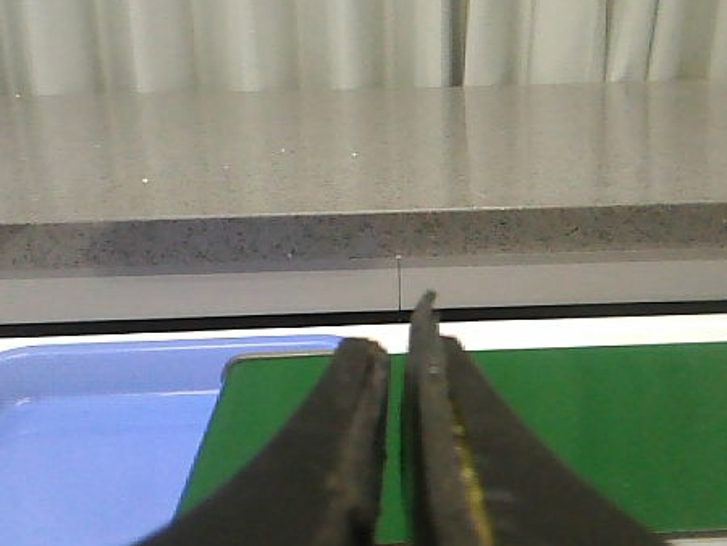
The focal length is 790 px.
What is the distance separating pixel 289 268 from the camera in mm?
627

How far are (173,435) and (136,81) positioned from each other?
782mm

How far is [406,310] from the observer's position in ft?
2.103

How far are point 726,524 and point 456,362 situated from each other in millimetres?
251

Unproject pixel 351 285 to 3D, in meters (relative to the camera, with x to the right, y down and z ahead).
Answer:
(-0.010, 0.009, 0.632)

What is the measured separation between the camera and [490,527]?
0.071 m

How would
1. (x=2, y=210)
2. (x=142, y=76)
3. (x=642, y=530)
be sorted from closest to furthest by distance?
(x=642, y=530) → (x=2, y=210) → (x=142, y=76)

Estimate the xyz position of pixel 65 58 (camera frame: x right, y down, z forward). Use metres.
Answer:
(-0.430, -0.310, 1.151)

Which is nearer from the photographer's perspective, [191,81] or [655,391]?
[655,391]

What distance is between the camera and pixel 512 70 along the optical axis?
45.52 inches

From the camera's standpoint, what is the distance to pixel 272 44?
3.752ft

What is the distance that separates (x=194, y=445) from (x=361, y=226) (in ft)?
0.673

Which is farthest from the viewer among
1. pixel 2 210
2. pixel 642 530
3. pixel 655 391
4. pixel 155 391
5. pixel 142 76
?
pixel 142 76

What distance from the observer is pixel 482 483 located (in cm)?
7.8

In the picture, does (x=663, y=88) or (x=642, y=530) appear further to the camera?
(x=663, y=88)

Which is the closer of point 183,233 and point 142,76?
point 183,233

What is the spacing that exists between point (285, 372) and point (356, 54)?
2.616 feet

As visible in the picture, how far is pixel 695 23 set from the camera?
44.37 inches

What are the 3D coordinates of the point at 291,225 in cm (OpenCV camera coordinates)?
(-5.5, -3.7, 61.0)

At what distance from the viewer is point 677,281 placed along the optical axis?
2.027 ft

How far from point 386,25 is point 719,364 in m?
0.852

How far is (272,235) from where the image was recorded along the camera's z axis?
61.4 centimetres

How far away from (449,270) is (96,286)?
27.7 centimetres
